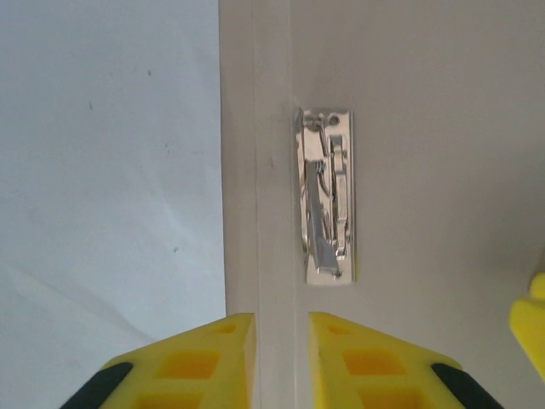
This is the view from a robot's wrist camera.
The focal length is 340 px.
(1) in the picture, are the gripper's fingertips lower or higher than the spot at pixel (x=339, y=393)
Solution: higher
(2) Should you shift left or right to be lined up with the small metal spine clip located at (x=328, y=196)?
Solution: right
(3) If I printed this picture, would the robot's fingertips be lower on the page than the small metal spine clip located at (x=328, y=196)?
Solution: yes
